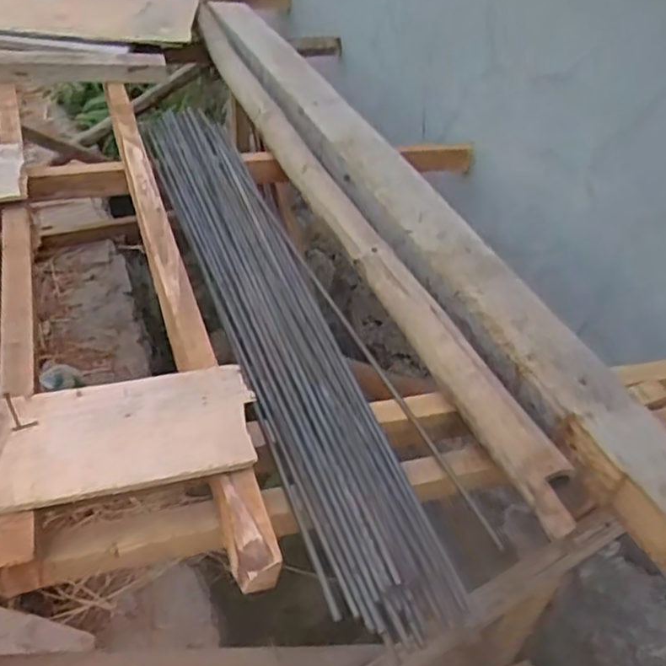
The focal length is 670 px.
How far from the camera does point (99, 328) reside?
2.233 m

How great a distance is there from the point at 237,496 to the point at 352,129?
0.850 meters

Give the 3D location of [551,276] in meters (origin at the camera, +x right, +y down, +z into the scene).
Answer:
(0.436, -0.112, 1.342)

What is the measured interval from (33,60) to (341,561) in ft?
4.052

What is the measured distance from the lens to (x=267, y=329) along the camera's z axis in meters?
0.908

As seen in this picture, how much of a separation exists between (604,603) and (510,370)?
74.0cm

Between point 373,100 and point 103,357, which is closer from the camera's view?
point 373,100

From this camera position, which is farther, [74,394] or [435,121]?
[435,121]

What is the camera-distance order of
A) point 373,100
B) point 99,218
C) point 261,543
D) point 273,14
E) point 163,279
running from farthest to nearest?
point 99,218 > point 273,14 > point 373,100 > point 163,279 > point 261,543

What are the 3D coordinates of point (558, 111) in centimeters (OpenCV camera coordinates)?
(38.8, -38.1, 115.6)

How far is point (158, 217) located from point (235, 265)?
0.138 meters

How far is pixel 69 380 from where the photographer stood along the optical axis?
2.000m

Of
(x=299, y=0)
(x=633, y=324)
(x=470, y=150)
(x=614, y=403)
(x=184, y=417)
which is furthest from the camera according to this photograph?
(x=299, y=0)

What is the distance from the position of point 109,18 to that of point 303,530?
145.6 cm

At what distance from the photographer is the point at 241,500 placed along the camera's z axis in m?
0.670

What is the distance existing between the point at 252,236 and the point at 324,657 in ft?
2.240

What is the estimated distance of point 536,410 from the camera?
0.830 meters

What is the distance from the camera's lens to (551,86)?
116.3 centimetres

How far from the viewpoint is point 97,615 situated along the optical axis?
1.543 meters

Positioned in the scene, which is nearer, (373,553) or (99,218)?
(373,553)

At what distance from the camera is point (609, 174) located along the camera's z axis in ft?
3.469

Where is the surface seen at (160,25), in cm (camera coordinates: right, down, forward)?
(-41.0, -73.0, 159.3)

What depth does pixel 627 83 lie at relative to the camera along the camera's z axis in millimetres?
991
